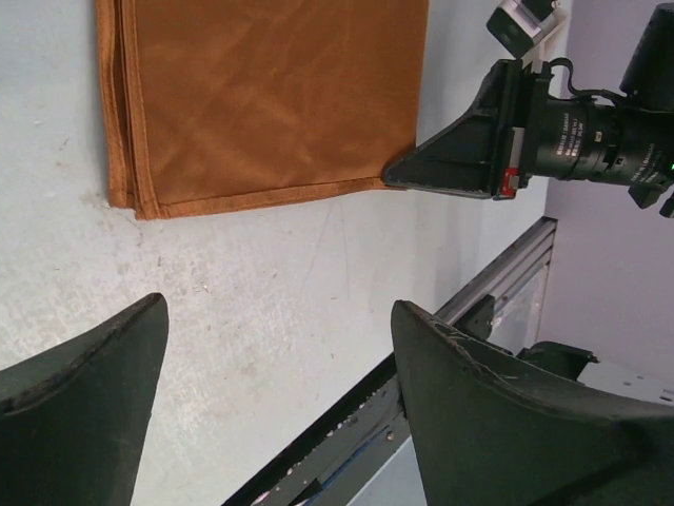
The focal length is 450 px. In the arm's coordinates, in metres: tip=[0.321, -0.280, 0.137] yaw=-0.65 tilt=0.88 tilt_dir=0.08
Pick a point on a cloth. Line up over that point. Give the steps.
Cloth: at (259, 90)
Going straight down, the gripper lands at: (119, 229)
Gap right in the image ≈ 0.093 m
Gap up in the image ≈ 0.069 m
Image right, in the arm's axes = (cos(yaw), sin(yaw)) = (cos(-0.65), sin(-0.65)) = (0.796, -0.605)
Image up, in the arm's axes = (-sin(yaw), cos(yaw)) = (0.605, 0.796)
Move = gap right × image right + gap up × image up = 0.093 × (0.796, -0.605) + 0.069 × (0.605, 0.796) = (0.116, -0.001) m
Goal = tip + move = (0.321, -0.280) + (0.116, -0.001) = (0.437, -0.281) m
Distance to move = √(0.116² + (-0.001)²) = 0.116 m
Lined up before the move (within 0.02 m)? 0.116 ≥ 0.02, so no
